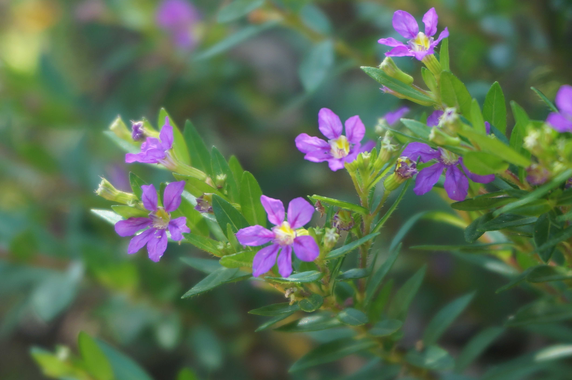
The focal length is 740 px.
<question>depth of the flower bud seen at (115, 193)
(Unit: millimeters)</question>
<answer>Roughly 129 millimetres from the viewpoint.</answer>
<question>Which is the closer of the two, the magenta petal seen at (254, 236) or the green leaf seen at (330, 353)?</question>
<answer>the magenta petal</answer>
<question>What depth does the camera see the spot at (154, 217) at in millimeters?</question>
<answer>Somewhere near 124 millimetres.</answer>
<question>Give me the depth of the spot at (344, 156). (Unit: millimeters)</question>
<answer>Approximately 119 millimetres.</answer>
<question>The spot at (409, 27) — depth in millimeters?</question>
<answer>About 128 millimetres.</answer>
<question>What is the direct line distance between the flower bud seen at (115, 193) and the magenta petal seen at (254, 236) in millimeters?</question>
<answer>It comes to 29 millimetres.</answer>
